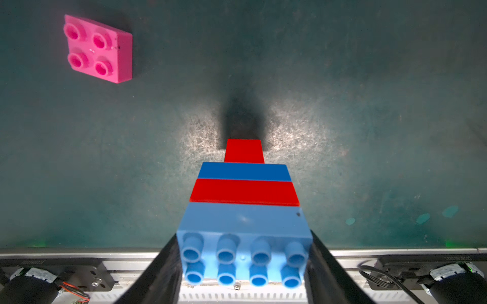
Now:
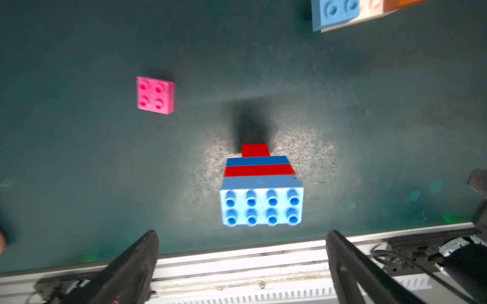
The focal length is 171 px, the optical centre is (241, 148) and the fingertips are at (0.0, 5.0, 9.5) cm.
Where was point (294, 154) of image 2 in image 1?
[294, 158]
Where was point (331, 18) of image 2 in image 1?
out of view
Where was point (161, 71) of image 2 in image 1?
[110, 12]
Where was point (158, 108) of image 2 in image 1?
[103, 74]
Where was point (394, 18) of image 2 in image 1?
out of view
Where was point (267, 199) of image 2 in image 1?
[252, 252]
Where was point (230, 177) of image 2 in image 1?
[200, 202]
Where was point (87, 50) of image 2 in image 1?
out of view
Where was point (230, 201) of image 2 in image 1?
[191, 251]
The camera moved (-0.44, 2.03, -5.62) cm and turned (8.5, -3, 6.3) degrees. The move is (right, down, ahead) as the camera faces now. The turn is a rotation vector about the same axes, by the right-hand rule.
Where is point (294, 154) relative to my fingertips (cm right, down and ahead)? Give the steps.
Match in image 1: (294, 158)
Lens distortion: small
Without the rotation = (294, 158) rotated by (-8.5, 3, -6.3) degrees = (307, 178)
Parallax in y = 178 − 154 = 24 px
Pixels from centre = 178 − 148 = 30 px
Depth = (focal length × move down − pixels from centre × move ahead) / parallax = (171 × 2.03 − 30 × (-5.62)) / 24 = (347.13 − (-168.6)) / 24 = 515.73 / 24 = 21.5 cm
Right of the camera = (x − centre x) × depth / focal length = (294 − 241) × 21.5 / 171 = 6.7 cm
Down from the camera = (y − centre y) × depth / focal length = (154 − 148) × 21.5 / 171 = 0.8 cm
Offset = (right, down, depth) − fingertips = (6.7, 0.8, 21.5) − (0.0, 5.0, 9.5) = (6.7, -4.2, 12.0) cm
If I closed now, would that point be between the fingertips? no
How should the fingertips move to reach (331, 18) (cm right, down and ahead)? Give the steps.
Match in image 1: out of view, so can't triangulate
Depth ≈ 14.5 cm
Right of the camera ≈ 7.7 cm
Down from the camera ≈ -10.4 cm
Offset = (right, down, depth) − fingertips = (7.7, -10.4, 14.5) − (0.0, 5.0, 9.5) = (7.7, -15.4, 5.0) cm
If I closed now, would that point be between the fingertips? no
